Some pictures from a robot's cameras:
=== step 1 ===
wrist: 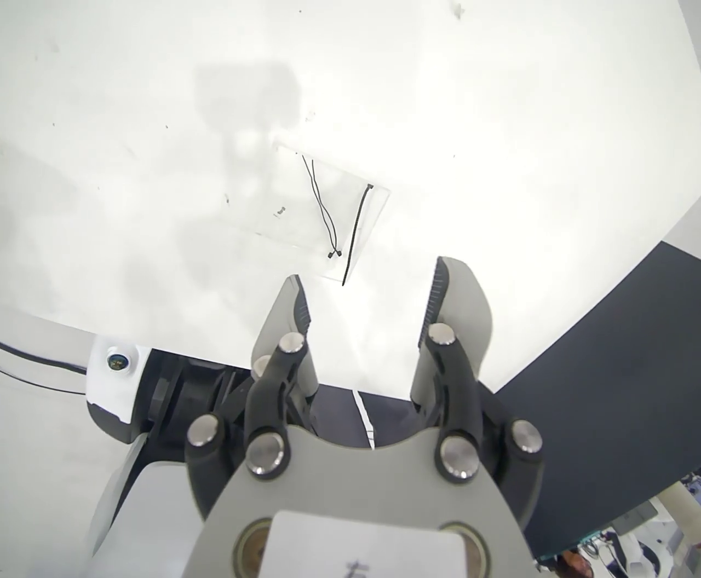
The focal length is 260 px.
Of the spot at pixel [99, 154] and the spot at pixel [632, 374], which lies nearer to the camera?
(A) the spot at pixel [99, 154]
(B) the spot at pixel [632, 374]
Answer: A
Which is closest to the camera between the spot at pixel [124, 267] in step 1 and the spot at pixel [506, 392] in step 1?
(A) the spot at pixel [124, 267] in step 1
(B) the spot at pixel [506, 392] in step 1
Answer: A
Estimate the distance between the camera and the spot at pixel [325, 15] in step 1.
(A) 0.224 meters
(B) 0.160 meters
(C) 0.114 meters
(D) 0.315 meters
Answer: B
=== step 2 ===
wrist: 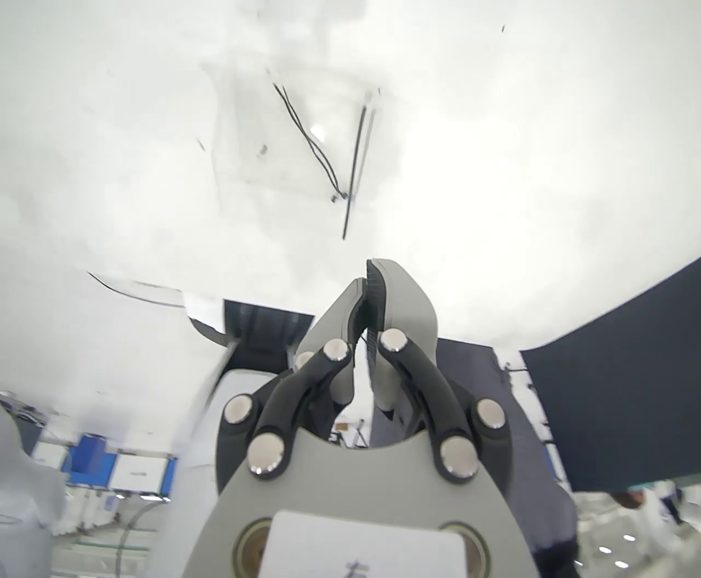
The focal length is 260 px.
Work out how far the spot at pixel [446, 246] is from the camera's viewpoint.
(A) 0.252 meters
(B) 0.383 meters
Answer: A
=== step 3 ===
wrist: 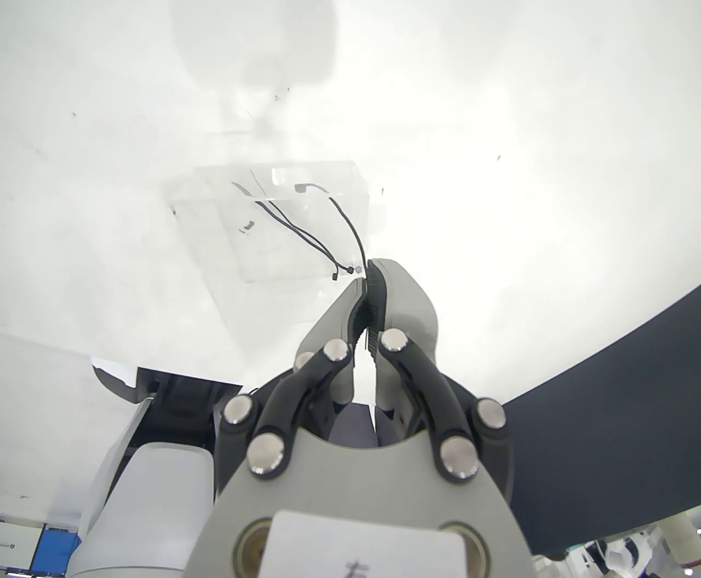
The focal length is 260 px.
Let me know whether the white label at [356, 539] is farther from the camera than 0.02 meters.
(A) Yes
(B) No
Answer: A
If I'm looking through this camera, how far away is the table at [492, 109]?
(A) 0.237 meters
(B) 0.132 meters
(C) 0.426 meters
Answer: B
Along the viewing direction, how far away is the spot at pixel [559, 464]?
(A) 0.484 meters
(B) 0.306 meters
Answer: A
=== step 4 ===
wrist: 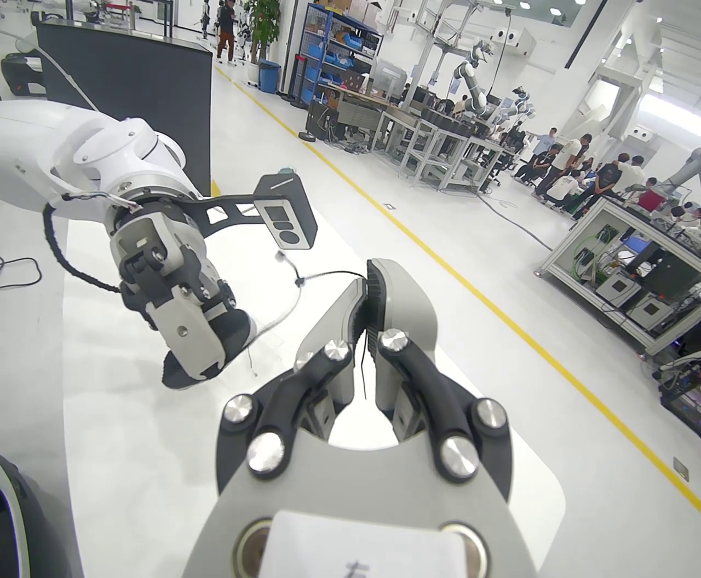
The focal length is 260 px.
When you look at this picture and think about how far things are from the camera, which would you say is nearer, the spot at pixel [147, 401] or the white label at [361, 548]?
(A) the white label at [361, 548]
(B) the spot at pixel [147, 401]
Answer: A
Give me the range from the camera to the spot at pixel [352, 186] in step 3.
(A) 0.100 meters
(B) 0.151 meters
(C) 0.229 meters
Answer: B
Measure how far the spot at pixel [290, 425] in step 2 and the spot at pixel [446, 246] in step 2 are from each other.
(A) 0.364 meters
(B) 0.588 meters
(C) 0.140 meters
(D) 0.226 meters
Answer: D
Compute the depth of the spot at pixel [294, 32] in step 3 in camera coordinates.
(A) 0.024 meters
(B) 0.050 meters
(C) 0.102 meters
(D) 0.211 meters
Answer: C
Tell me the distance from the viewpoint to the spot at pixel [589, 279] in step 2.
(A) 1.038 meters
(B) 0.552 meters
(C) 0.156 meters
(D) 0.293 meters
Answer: D
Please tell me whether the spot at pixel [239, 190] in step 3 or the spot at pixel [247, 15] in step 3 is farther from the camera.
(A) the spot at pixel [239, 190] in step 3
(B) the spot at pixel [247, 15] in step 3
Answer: A
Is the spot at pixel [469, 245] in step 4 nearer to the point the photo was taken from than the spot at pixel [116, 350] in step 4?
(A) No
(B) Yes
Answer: A
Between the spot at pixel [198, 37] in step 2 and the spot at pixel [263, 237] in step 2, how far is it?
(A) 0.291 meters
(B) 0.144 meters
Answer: B
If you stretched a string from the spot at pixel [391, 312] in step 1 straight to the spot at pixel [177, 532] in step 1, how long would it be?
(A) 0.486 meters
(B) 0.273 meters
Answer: A
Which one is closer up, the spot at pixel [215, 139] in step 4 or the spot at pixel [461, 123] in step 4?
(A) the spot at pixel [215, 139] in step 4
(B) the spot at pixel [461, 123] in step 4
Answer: A
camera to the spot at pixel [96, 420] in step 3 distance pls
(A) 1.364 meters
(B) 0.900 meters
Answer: A
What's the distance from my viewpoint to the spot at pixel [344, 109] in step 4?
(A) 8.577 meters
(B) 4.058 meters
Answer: B
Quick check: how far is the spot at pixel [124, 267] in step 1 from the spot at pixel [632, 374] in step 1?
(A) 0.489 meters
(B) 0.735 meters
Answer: B
